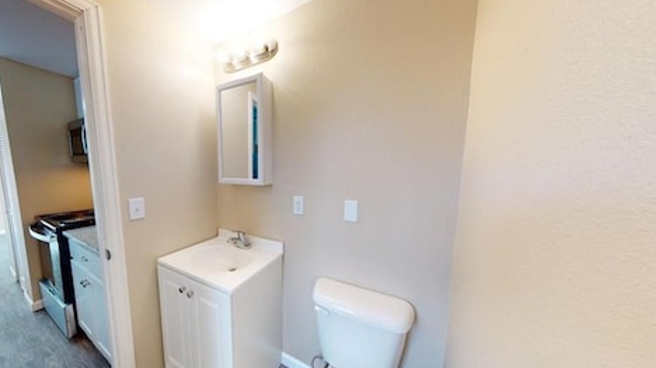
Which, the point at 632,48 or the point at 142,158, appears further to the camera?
the point at 142,158

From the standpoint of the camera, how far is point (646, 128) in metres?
0.40

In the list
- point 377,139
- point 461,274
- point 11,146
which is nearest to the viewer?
point 461,274

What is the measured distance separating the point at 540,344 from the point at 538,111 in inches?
19.9

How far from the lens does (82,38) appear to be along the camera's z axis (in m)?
0.99

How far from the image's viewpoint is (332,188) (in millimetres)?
1378

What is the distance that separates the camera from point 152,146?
4.13 feet

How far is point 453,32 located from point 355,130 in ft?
1.76

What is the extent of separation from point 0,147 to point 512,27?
3900 millimetres

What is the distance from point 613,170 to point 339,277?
115cm

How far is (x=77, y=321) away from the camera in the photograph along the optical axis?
1596mm

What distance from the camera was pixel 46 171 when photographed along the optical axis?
1928mm

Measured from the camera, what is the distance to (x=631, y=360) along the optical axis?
0.40 m

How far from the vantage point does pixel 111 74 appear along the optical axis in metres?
1.07

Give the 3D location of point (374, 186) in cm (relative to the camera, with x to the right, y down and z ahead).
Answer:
(19, 2, 129)

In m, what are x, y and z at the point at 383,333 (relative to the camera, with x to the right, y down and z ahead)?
(0.21, 0.67, 1.15)

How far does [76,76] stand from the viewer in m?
2.10

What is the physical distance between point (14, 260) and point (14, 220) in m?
0.68

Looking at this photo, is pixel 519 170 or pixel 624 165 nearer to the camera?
pixel 624 165

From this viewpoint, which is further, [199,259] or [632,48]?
[199,259]

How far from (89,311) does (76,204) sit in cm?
132

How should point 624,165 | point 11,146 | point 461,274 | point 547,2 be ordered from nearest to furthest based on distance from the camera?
point 624,165
point 547,2
point 461,274
point 11,146

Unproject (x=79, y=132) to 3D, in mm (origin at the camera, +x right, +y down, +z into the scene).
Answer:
(-2347, -480, 1990)
